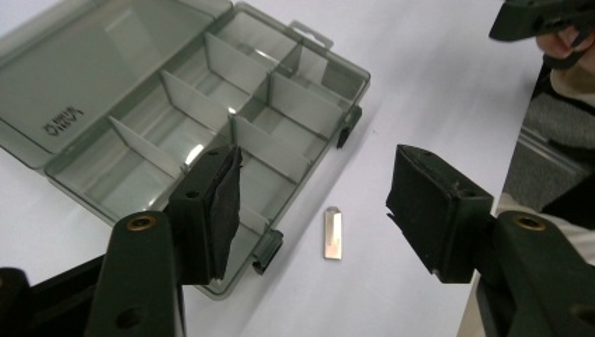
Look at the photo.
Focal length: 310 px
Using depth, how far is point (336,209) from point (58,208)? Use centimeters. -> Roughly 19.6 cm
How far off is point (66,222) from whoever took this picture? Use centimeters. -> Roughly 20.5 cm
How far back from the lens is point (58,208)? Use centimeters. -> Roughly 20.7 cm
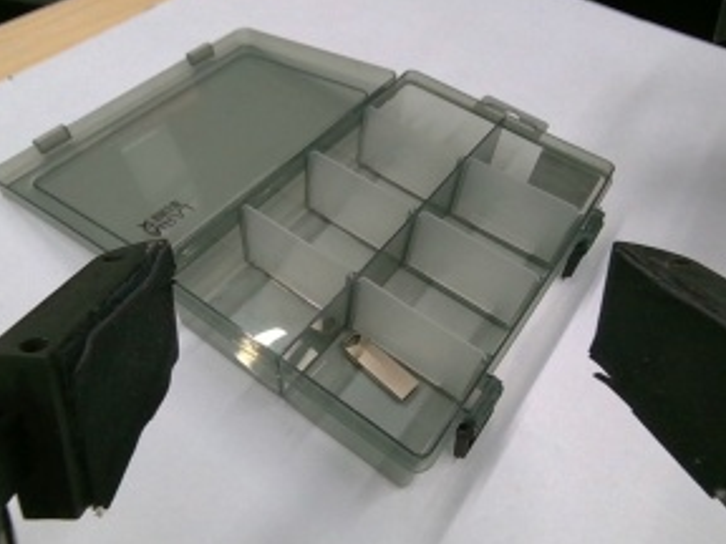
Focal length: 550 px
Using depth, how far is point (137,200) from point (533,230)? Use centimeters. -> Roughly 20.8 cm
How far off is point (444,122) from whoever took this picture? Use centimeters. -> Roughly 32.8 cm
How far back from the lens is point (651,449)? Use centimeters. -> Roughly 23.8 cm
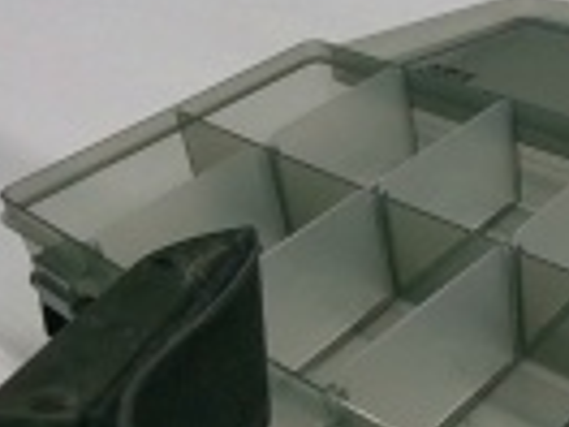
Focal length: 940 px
Using depth, how far is point (6,334) from point (109,174)? Use centimeters. -> Roughly 5.8 cm
How far off is point (109,174) from whoever took this picture? Use centimeters. -> Roughly 32.7 cm
How far back from the lens is point (196,144)? Use centimeters. -> Roughly 33.7 cm
